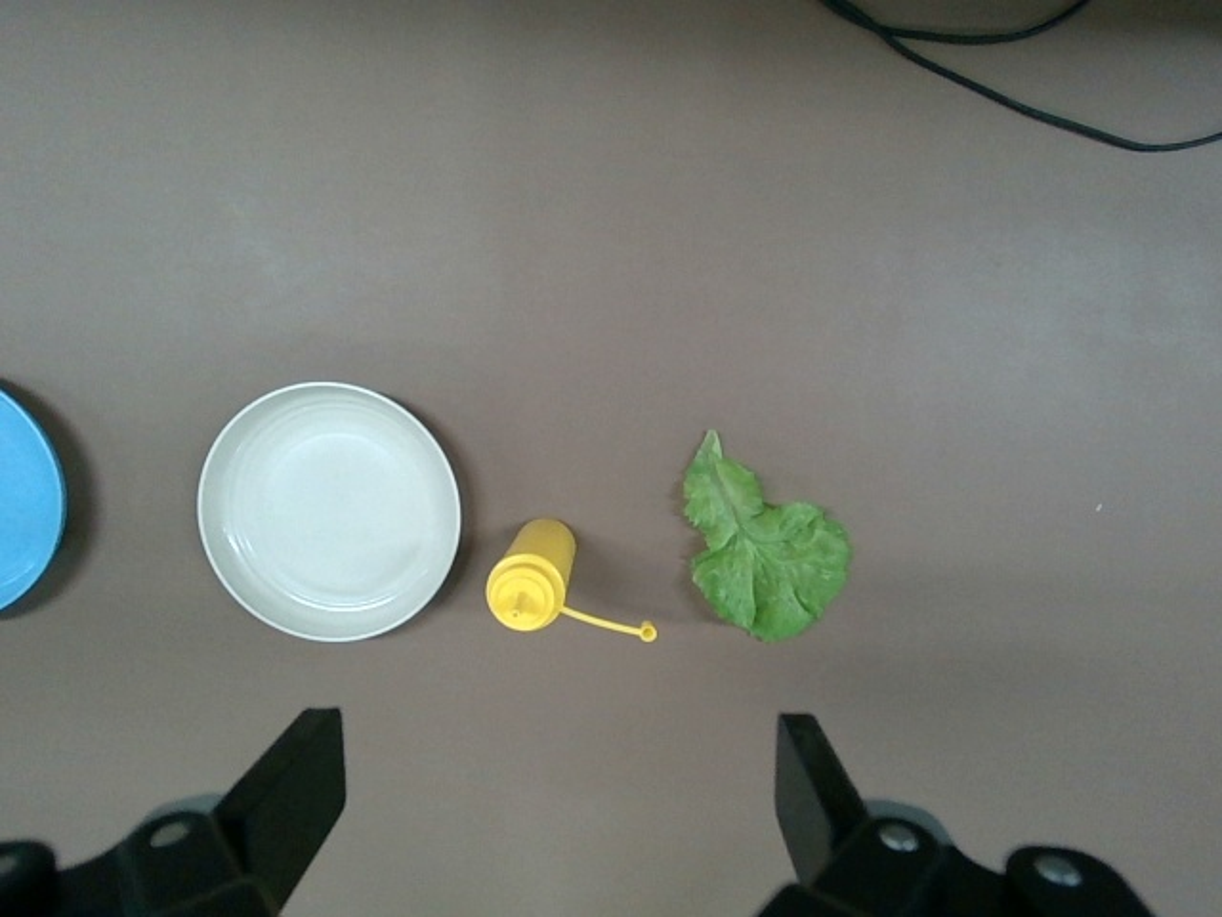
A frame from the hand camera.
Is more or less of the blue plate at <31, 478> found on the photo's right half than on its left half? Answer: less
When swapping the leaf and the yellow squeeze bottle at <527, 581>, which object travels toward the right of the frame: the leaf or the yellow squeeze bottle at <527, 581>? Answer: the yellow squeeze bottle
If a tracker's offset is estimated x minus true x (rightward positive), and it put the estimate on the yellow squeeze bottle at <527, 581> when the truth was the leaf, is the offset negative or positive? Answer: negative
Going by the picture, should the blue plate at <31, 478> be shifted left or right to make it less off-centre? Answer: right
